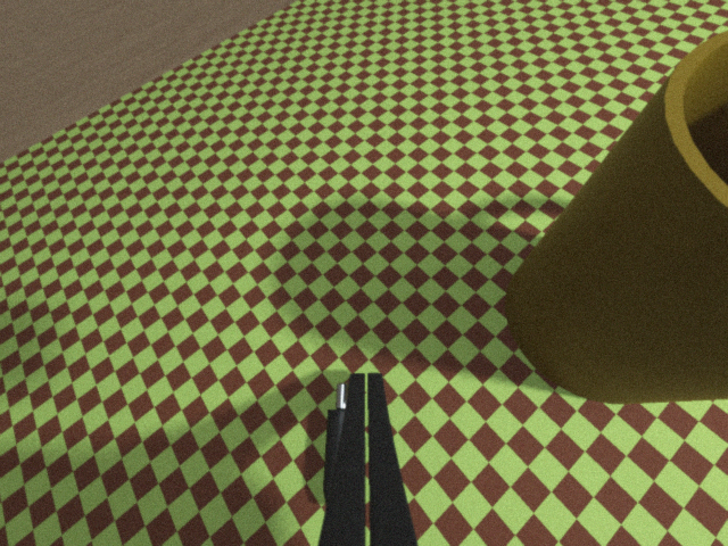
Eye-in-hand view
farther one between pixel [163, 348] and pixel [272, 187] = pixel [272, 187]
distance from camera to pixel [421, 516] = 11.5 cm
sensor-to-pixel [88, 176] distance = 22.5 cm
pixel [334, 391] depth (from camera) = 13.8 cm
pixel [509, 167] z-depth = 18.2 cm
pixel [135, 178] distance from lens = 21.8 cm
